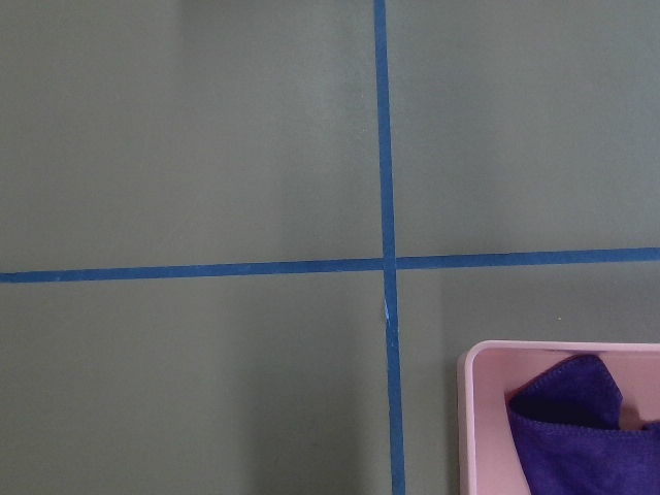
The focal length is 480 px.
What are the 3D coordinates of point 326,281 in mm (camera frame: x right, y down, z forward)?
(-4, 29, 389)

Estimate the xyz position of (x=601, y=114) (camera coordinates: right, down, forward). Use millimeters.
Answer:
(219, -106, 385)

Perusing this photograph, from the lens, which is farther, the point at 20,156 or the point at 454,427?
the point at 20,156

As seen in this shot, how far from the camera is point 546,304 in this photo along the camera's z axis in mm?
366

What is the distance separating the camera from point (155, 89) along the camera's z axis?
436mm

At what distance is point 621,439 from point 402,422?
14.6 cm

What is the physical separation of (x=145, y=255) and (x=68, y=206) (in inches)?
3.48

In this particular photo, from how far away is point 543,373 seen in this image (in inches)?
13.92

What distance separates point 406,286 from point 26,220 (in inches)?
13.52

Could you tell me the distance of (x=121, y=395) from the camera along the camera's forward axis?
0.393 meters

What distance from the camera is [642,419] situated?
342mm

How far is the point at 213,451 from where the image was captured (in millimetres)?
377

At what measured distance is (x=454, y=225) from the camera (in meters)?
0.384

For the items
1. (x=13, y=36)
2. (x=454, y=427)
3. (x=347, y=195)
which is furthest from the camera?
(x=13, y=36)

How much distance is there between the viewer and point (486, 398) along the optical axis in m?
0.356

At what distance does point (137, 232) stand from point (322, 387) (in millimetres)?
207

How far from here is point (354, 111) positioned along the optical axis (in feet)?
1.344

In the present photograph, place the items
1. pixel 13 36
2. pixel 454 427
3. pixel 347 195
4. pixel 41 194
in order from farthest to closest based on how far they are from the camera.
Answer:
1. pixel 13 36
2. pixel 41 194
3. pixel 347 195
4. pixel 454 427

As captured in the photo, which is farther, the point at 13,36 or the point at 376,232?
the point at 13,36

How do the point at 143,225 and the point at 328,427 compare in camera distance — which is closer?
the point at 328,427

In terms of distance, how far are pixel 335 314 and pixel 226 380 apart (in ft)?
0.339

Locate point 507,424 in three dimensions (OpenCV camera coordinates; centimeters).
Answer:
(13.0, 13.2, 35.2)

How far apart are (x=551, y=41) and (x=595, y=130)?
3.35 inches
